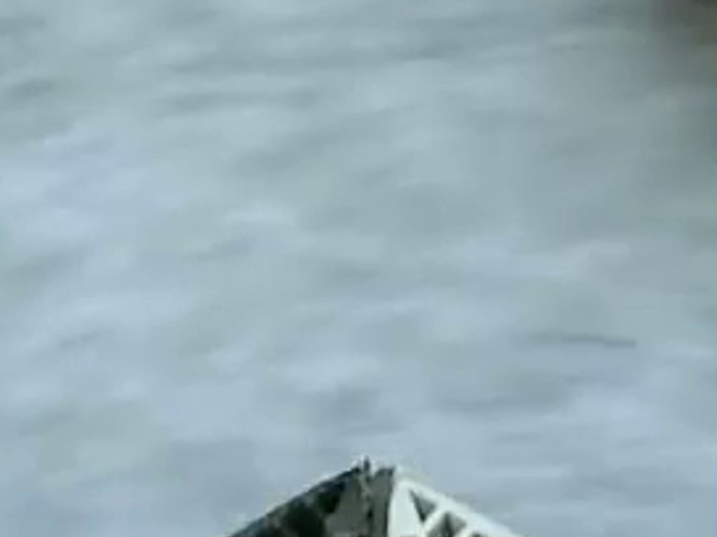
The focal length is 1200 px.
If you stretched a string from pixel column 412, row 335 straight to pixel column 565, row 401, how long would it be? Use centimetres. 2.2
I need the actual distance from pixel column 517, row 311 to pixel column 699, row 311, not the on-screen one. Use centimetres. 2.4
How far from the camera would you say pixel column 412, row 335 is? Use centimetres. 15.6
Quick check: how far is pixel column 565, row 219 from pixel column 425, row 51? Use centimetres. 3.3
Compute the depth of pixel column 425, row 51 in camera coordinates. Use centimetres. 17.1
